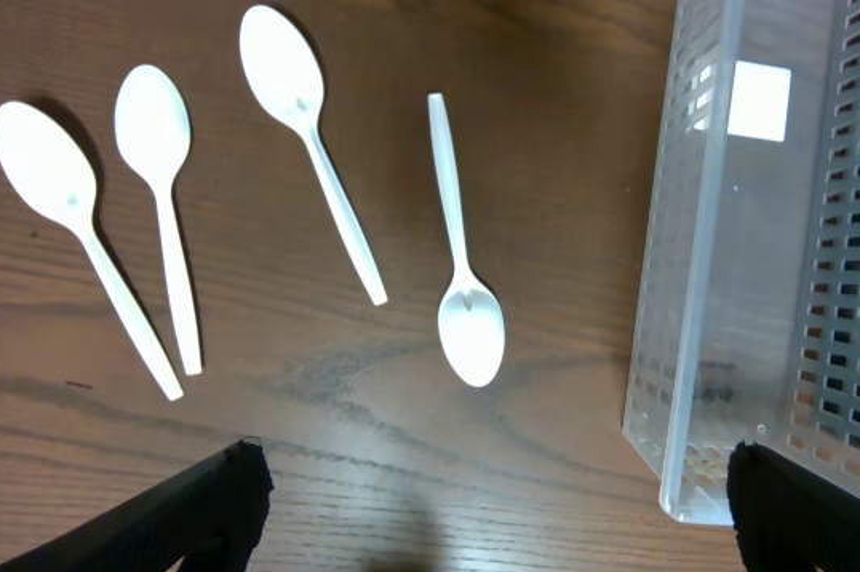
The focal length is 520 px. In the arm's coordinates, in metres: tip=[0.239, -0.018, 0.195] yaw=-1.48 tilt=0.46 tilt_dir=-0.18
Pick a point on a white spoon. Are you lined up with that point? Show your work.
White spoon: pixel (473, 333)
Where the gripper would land: (444, 342)
Gap right in the image: about 0.018 m
Gap up in the image: about 0.006 m
Image right, in the arm's axes = (cos(yaw), sin(yaw)) = (cos(-1.48), sin(-1.48)) = (0.091, -0.996)
Image up, in the arm's axes = (-sin(yaw), cos(yaw)) = (0.996, 0.091)
Move = gap right * image right + gap up * image up = 0.018 * (0.091, -0.996) + 0.006 * (0.996, 0.091) = (0.008, -0.017) m
Goal = tip + move = (0.239, -0.018) + (0.008, -0.017) = (0.247, -0.035) m
Length of the move = sqrt(0.008^2 + (-0.017)^2) = 0.019 m
Lined up (within 0.02 m)? 0.019 < 0.02, so yes
